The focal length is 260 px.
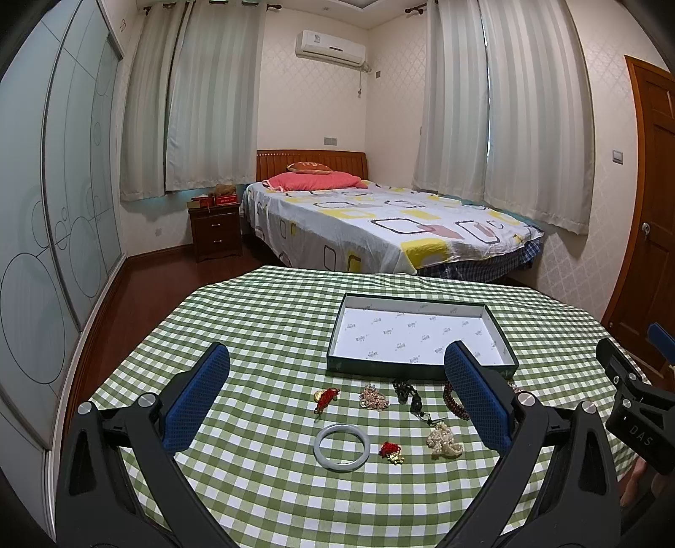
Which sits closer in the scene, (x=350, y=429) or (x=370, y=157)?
(x=350, y=429)

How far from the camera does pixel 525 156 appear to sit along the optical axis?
1370 millimetres

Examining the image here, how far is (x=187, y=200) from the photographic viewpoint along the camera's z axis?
7.072ft

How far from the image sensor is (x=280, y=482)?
0.221 metres

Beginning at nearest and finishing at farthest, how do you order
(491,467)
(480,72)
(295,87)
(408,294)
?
1. (491,467)
2. (408,294)
3. (480,72)
4. (295,87)

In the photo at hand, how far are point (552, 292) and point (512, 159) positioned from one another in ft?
3.402

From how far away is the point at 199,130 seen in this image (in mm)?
1908

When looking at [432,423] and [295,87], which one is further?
[295,87]

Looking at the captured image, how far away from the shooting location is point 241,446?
0.260 metres

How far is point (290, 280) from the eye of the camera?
70.3 cm

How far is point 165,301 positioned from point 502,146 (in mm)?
2709

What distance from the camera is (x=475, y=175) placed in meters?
1.788

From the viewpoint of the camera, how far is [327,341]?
0.477m

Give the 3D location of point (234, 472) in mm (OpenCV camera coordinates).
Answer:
(-123, 239, 223)

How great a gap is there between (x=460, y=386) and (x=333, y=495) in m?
0.238

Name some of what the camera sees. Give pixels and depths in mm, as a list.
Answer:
- green-checked tablecloth (262,329): 500 mm
- bed (380,228): 988 mm

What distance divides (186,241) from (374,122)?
100.16 inches

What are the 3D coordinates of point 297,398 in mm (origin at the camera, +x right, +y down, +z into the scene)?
(-59, 187, 347)
